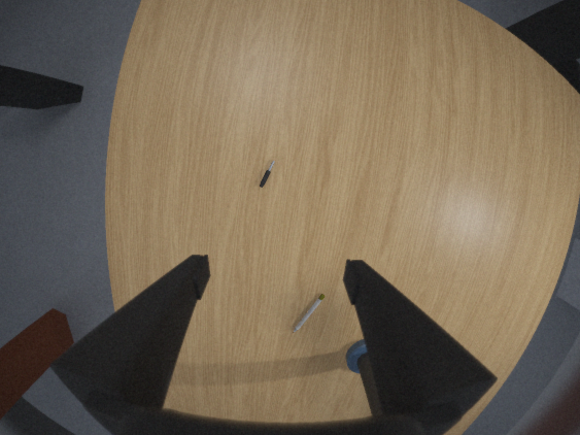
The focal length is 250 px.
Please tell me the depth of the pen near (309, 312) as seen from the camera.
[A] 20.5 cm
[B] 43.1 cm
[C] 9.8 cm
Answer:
B
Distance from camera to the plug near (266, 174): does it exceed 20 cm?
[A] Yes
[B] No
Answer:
A
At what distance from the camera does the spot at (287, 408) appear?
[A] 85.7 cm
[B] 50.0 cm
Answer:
B
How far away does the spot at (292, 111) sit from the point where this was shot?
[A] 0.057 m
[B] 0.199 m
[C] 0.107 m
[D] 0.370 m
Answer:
D
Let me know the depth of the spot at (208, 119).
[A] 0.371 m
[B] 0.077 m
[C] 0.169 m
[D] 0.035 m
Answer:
A
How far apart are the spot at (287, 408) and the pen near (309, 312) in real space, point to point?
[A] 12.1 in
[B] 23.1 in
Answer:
A
